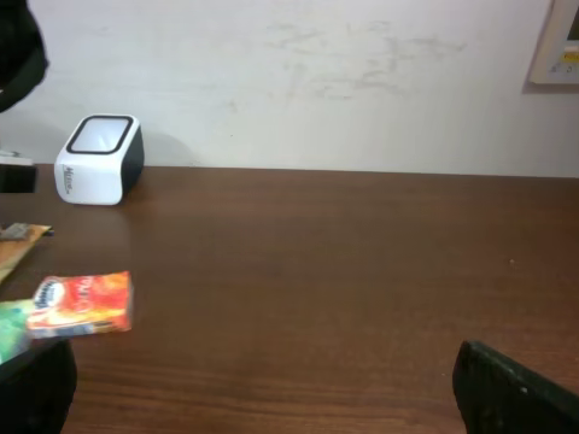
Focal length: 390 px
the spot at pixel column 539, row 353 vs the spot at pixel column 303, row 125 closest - The spot at pixel column 539, row 353.
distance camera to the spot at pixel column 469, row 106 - 0.587 m.
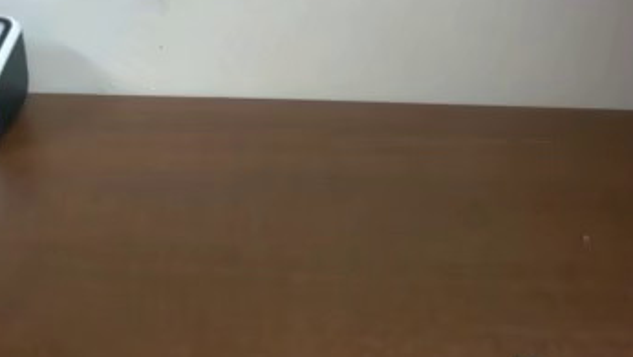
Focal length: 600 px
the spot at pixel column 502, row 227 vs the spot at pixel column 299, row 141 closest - The spot at pixel column 502, row 227.
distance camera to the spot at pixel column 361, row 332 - 0.349 m.
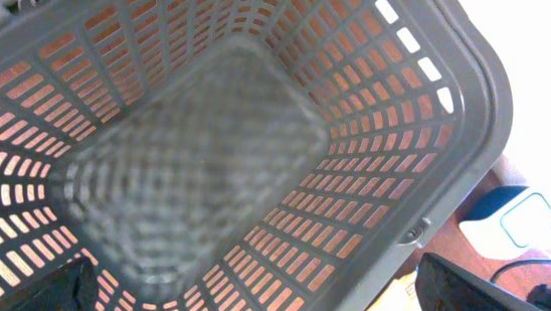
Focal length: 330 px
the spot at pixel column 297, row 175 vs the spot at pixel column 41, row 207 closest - The spot at pixel column 41, row 207.
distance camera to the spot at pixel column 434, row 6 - 0.279 m.
